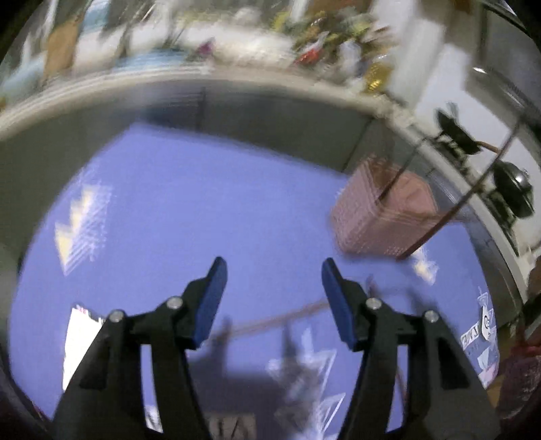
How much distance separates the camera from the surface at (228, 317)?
approximately 20.1 cm

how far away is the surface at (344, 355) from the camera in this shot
approximately 20.2 cm

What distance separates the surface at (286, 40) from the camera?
approximately 83.8 cm

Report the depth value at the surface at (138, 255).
approximately 20.7 cm

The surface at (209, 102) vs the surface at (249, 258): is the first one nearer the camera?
no

